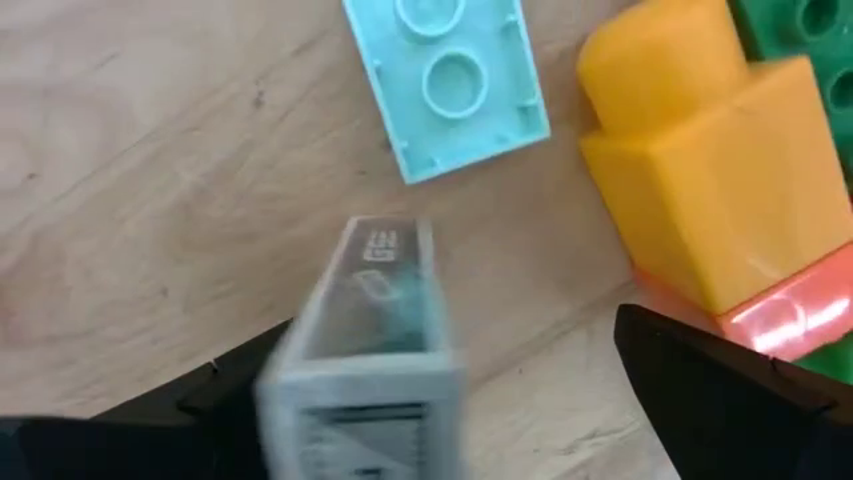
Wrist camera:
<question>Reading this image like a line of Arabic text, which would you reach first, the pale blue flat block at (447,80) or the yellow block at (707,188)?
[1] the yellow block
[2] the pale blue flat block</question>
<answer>[1]</answer>
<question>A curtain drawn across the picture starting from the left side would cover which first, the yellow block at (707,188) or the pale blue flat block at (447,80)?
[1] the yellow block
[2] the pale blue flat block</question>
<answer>[2]</answer>
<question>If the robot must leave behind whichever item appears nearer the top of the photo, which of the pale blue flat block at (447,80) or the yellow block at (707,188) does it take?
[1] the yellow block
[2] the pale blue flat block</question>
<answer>[1]</answer>
